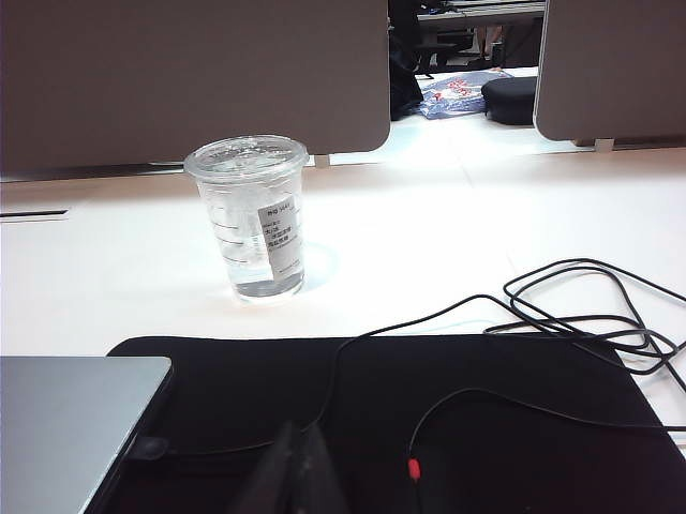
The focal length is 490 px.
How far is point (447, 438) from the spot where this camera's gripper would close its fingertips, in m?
0.201

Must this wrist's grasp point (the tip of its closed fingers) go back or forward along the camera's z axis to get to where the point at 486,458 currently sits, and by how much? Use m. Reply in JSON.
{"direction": "forward", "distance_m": 0.166}

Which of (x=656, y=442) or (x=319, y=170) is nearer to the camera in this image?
(x=656, y=442)

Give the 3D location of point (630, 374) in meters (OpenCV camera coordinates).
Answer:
(0.178, 0.075, 0.310)

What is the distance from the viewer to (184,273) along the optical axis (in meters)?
0.473

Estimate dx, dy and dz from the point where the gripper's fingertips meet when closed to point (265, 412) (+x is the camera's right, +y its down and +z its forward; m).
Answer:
(-0.043, 0.060, 0.204)

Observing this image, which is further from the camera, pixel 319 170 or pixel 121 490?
pixel 319 170

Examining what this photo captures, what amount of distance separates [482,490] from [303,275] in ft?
0.794

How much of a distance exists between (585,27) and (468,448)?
0.572 meters

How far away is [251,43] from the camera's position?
2.085 ft

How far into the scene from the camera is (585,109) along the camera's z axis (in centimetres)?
66.9

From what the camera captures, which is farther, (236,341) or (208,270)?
(208,270)

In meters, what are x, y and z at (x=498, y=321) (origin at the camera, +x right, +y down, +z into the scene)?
(0.115, 0.051, 0.373)

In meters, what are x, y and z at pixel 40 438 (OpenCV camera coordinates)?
(-0.171, 0.102, 0.271)

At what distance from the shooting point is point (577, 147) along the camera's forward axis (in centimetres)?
73.0

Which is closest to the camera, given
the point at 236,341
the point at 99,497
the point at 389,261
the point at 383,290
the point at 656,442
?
the point at 99,497

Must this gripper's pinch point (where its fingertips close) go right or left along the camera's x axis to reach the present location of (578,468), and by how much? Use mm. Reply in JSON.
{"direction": "right", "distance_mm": 127}

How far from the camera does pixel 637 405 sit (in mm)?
286

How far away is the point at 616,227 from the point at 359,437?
14.53 inches

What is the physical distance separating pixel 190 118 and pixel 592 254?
21.35 inches

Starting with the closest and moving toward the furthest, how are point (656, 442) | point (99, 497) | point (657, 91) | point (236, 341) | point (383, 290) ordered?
point (99, 497) < point (656, 442) < point (236, 341) < point (383, 290) < point (657, 91)

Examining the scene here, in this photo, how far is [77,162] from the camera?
0.726 metres

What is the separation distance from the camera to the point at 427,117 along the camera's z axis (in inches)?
36.93

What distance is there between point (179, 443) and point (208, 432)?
0.017 m

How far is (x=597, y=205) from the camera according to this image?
1.799 ft

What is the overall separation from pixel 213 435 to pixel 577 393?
21.9 cm

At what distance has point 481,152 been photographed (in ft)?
2.423
